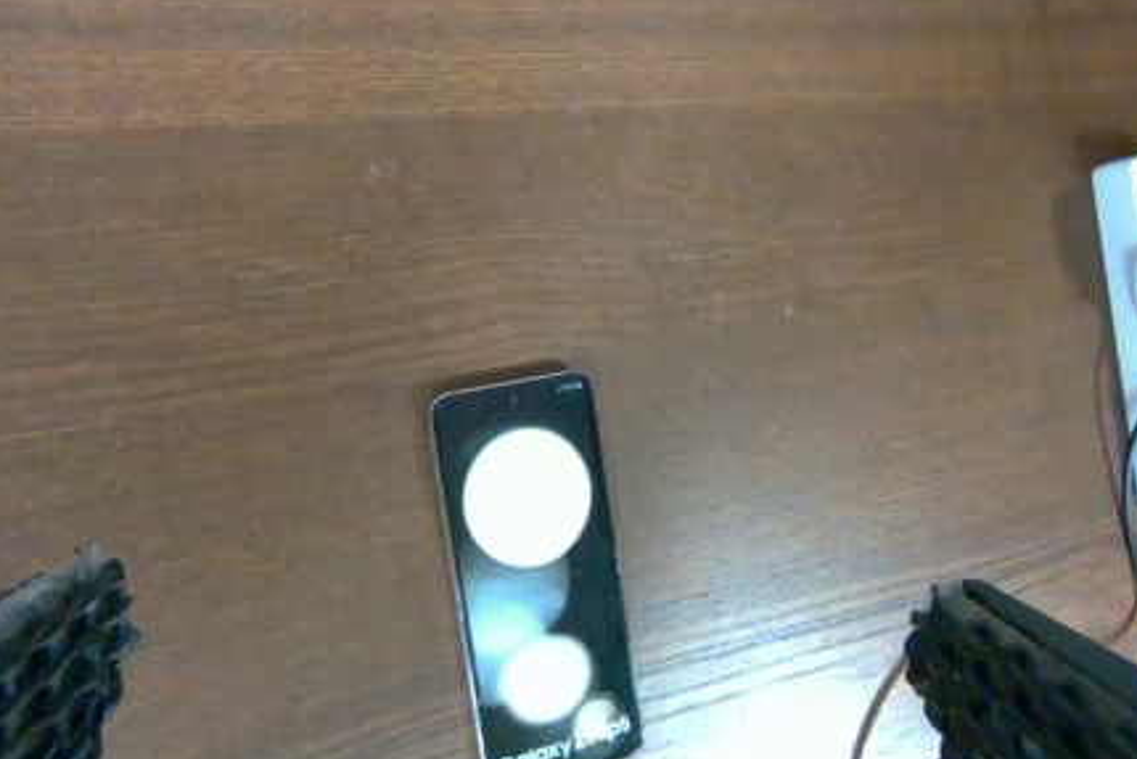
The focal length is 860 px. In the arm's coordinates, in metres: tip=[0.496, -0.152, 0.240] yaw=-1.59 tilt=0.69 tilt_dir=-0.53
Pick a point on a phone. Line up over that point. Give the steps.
Phone: at (524, 495)
Spot straight below the gripper: (293, 483)
Offset right in the image ≈ 0.091 m
Offset up in the image ≈ -0.005 m
Image right, in the arm's axes = (cos(yaw), sin(yaw)) = (cos(-1.59), sin(-1.59)) = (-0.019, -1.000)
Image up, in the arm's axes = (-sin(yaw), cos(yaw)) = (1.000, -0.019)
Move = offset right · image right + offset up · image up = 0.091 · (-0.019, -1.000) + (-0.005) · (1.000, -0.019) = (-0.007, -0.091) m
New position = tip + move = (0.496, -0.152) + (-0.007, -0.091) = (0.489, -0.243) m
Length of the move = √((-0.007)² + (-0.091)²) = 0.091 m
Lined up before moving (within 0.02 m)? 0.091 ≥ 0.02, so no
